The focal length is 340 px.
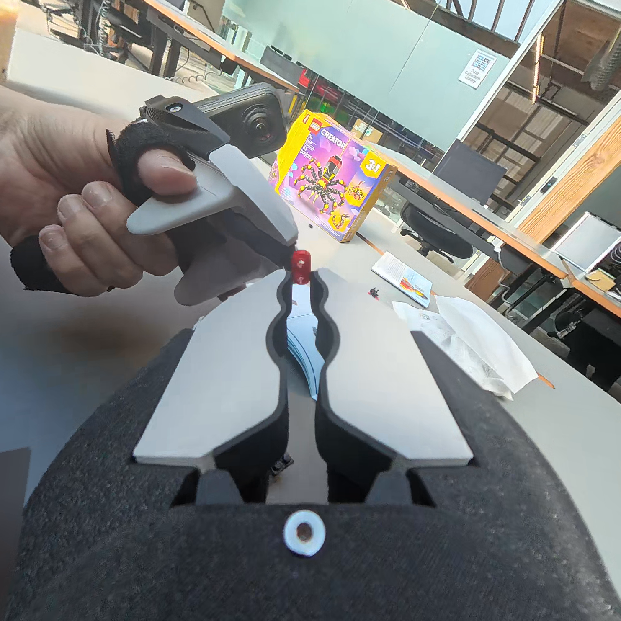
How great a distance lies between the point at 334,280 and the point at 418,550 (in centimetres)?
8.1

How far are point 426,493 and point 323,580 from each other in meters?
0.024

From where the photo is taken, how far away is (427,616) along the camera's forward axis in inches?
1.72

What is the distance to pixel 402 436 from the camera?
0.069 meters

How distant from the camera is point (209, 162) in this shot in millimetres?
146

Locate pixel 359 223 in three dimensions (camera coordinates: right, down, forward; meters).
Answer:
(0.081, -0.146, 0.558)

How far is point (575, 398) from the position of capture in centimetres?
53.9

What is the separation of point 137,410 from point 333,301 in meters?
0.061

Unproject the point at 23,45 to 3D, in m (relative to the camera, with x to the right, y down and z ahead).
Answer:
(-0.464, -0.430, 0.521)

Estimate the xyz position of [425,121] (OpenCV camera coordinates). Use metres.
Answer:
(1.263, -2.091, 3.666)

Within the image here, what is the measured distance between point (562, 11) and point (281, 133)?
449.4cm

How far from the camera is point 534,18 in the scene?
3.006 meters

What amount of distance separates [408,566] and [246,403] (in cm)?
4.1

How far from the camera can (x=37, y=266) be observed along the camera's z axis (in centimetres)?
16.8

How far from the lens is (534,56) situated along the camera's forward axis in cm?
401.2

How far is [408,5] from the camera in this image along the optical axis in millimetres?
3434

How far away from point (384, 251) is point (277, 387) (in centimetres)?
59.3

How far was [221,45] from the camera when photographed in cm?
214.8
